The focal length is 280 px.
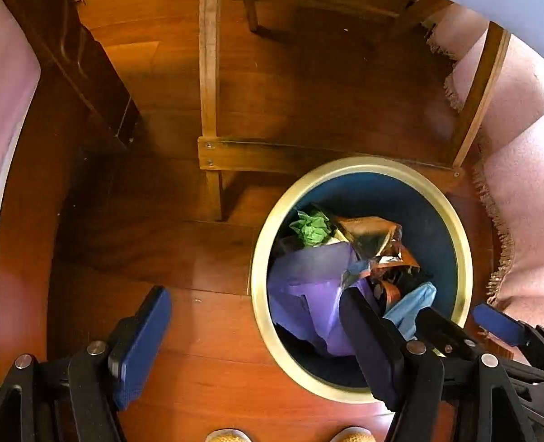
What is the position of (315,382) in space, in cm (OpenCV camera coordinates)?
(4.2, 14.5, 21.9)

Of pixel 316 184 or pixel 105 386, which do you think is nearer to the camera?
pixel 105 386

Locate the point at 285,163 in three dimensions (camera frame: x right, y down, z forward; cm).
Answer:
(1.9, -8.2, 38.8)

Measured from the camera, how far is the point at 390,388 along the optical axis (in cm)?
6.5

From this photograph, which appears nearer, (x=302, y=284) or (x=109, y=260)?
(x=302, y=284)

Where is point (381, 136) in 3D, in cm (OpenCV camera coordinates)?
(26.9, -20.4, 61.9)

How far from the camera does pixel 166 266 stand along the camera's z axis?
48.3 cm

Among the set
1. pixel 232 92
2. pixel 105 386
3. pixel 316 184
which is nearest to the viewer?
pixel 105 386

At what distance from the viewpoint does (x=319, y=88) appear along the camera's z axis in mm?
633

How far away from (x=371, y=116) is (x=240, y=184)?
1.241ft

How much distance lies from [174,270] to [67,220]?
27.9 cm

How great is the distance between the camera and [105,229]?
0.485 metres

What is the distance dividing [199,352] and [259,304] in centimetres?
30.3

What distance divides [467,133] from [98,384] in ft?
1.766

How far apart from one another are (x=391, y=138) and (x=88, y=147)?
71.4 cm

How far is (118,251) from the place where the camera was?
479 mm

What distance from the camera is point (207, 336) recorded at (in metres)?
0.461

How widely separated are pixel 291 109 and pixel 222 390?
2.025 ft

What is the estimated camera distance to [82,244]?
18.64 inches

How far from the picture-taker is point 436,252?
1.049ft

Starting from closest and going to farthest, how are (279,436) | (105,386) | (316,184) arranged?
(105,386), (316,184), (279,436)

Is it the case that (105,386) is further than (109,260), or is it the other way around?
(109,260)

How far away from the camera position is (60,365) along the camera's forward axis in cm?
6.2
